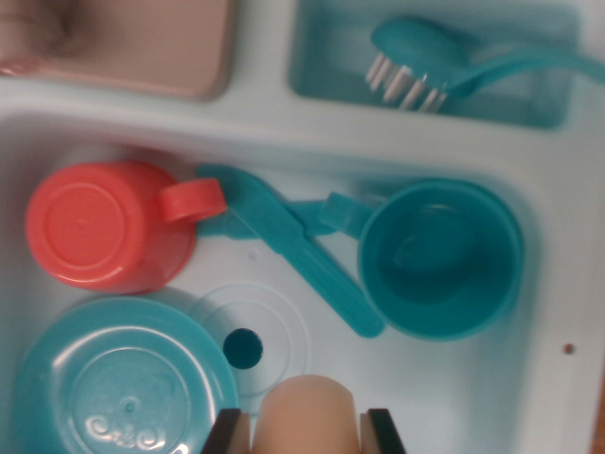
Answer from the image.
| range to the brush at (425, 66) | 19.5 centimetres. |
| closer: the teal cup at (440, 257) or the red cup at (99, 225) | The red cup. |
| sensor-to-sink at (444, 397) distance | 25.0 centimetres. |
